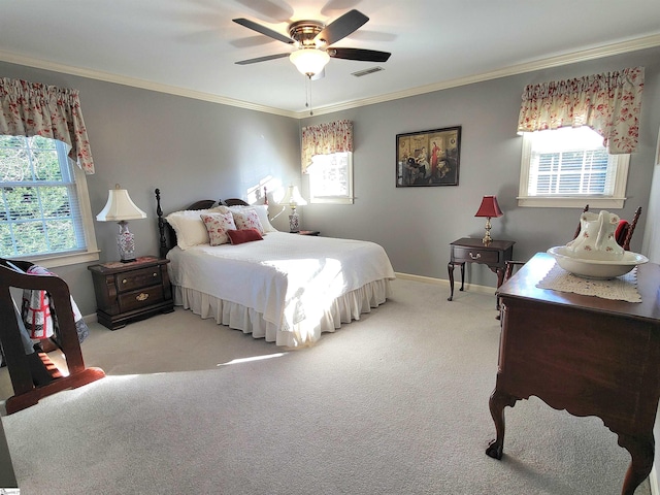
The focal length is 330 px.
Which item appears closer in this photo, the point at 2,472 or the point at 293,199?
the point at 2,472

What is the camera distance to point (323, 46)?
2.47m

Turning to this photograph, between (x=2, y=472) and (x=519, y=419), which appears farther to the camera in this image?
(x=519, y=419)

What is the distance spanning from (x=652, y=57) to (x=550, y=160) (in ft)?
3.49

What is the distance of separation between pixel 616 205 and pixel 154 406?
419cm

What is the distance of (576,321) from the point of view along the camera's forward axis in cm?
126

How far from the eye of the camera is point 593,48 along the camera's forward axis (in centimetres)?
301

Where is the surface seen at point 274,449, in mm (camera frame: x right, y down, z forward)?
(-284, 1039, 1702)

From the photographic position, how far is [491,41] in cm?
281

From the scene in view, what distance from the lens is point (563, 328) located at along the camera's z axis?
1.30m

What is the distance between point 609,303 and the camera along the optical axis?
123cm

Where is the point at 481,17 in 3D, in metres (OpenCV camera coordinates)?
(1.08, -1.65, 2.37)

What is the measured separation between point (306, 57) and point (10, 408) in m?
2.93

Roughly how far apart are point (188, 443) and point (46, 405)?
1095 millimetres

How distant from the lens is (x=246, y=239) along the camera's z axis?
3.88 meters

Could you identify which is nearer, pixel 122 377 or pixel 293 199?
pixel 122 377

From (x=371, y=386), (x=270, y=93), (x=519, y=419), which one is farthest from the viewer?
(x=270, y=93)

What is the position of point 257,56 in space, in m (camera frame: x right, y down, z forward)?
(-0.67, -1.77, 3.05)

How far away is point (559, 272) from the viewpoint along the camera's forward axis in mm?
1634

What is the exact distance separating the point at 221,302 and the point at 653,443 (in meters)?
3.04

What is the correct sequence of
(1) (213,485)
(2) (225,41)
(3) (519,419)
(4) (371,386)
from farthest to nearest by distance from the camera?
(2) (225,41)
(4) (371,386)
(3) (519,419)
(1) (213,485)

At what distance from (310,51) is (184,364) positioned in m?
2.49

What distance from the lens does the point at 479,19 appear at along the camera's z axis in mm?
2398
